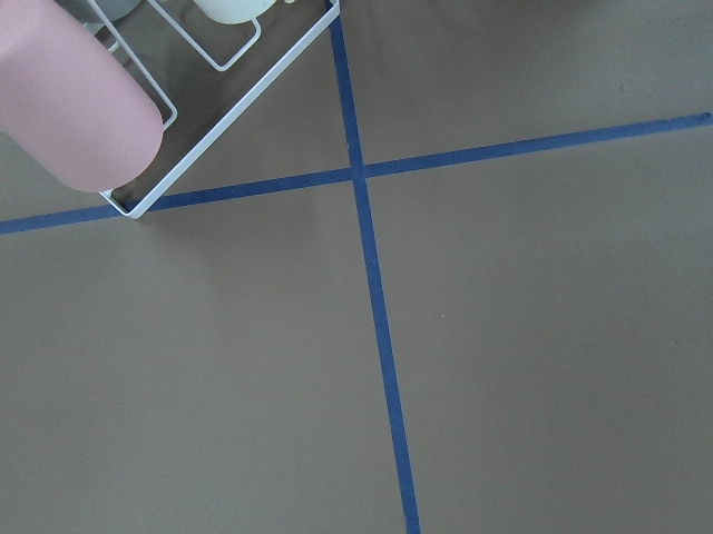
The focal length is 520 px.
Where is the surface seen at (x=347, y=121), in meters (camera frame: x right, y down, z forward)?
(-0.008, -0.112, 0.390)

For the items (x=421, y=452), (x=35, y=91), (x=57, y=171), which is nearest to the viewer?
(x=35, y=91)

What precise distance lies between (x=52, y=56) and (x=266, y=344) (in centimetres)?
21.9

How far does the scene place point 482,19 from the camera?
394 mm

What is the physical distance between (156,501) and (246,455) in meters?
0.072

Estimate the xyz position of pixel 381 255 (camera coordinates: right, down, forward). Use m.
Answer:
(0.018, -0.011, 0.382)

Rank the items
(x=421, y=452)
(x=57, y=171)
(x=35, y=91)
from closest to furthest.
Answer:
(x=35, y=91), (x=57, y=171), (x=421, y=452)

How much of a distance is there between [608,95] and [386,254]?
0.205 meters

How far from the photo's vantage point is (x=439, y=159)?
38.6cm

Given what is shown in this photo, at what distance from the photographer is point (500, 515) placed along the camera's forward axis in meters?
0.365

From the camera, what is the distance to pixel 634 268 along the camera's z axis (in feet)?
1.236

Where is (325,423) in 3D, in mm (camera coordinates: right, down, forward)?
(-22, 110, 373)

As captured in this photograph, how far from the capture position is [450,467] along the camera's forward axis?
1.210 ft

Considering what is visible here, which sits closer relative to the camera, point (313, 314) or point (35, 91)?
point (35, 91)

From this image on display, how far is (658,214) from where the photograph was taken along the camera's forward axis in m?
0.379

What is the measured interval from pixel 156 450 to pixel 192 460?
0.027 metres

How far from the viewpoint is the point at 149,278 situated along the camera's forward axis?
1.258 ft

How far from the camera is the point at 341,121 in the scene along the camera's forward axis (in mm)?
390

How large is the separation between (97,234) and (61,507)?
200 mm

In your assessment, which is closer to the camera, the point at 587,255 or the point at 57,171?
the point at 57,171

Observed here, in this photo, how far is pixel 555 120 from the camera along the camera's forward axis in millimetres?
386

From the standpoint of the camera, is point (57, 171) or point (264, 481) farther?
point (264, 481)

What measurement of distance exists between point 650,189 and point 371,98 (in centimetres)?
21.7
